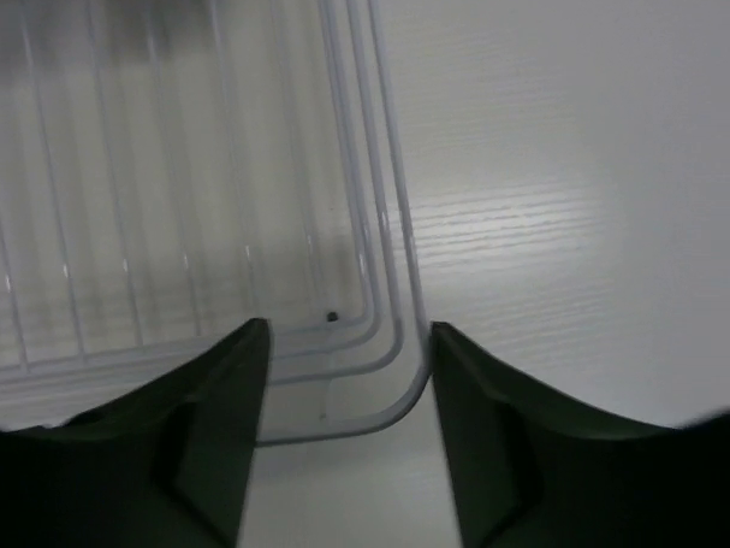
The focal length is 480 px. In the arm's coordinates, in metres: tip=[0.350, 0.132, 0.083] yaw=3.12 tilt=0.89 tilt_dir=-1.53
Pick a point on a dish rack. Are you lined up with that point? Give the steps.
Dish rack: at (183, 171)
Where the gripper would land, going straight down: (361, 312)
Error right in the picture ≈ -0.092 m
Error up in the picture ≈ 0.073 m
Picture right, in the arm's axes = (cos(yaw), sin(yaw)) = (cos(3.12), sin(3.12)) = (-1.000, 0.022)
Picture up, in the arm's axes = (-sin(yaw), cos(yaw)) = (-0.022, -1.000)
Move = error right × picture right + error up × picture up = -0.092 × (-1.000, 0.022) + 0.073 × (-0.022, -1.000) = (0.090, -0.075) m
New position = tip + move = (0.350, 0.132) + (0.090, -0.075) = (0.440, 0.057) m
Distance to move = √(0.090² + (-0.075)²) = 0.117 m
Lined up (within 0.02 m)? 0.117 ≥ 0.02, so no
